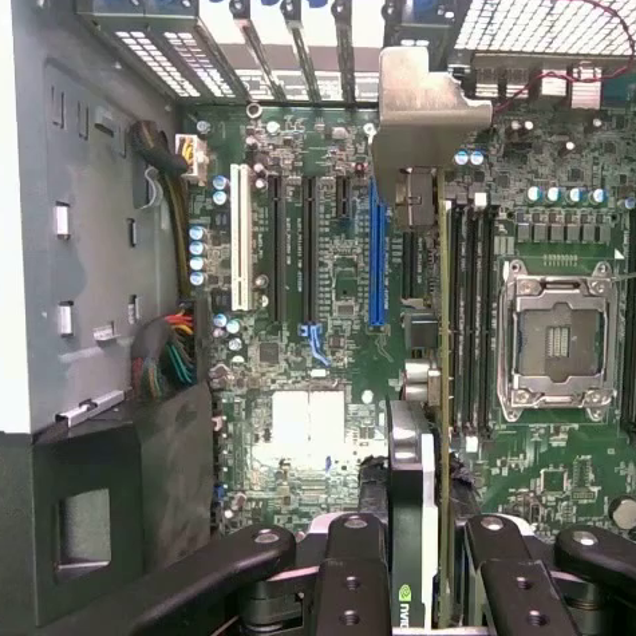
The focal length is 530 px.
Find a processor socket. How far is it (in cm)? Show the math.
Pixel: (557, 320)
Opposite edges: (555, 407), (559, 276)
Apparent span = sqrt((559 - 555)^2 + (407 - 276)^2) = 131 px
True span ≈ 8.3 cm
Depth = focal length * true span / apparent span = 530 * 8.3 / 131 = 33.6 cm
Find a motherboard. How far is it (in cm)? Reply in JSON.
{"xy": [572, 208], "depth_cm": 33.0}
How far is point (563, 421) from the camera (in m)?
0.342
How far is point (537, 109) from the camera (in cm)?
32.2
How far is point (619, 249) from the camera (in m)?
0.333
